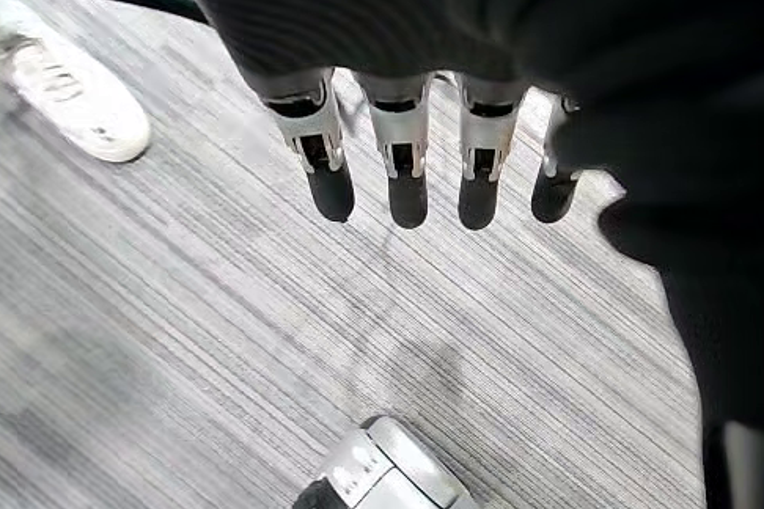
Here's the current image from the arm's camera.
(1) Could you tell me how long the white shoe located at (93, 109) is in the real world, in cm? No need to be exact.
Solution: 22
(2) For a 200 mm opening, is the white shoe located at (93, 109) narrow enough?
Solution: Yep
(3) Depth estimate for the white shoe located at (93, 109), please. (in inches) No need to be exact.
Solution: 24
